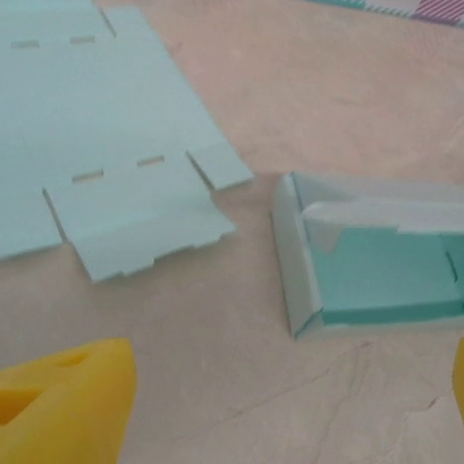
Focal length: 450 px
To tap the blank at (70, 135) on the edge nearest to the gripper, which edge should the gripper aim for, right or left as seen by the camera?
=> right
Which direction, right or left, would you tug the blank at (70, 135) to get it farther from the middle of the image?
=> left
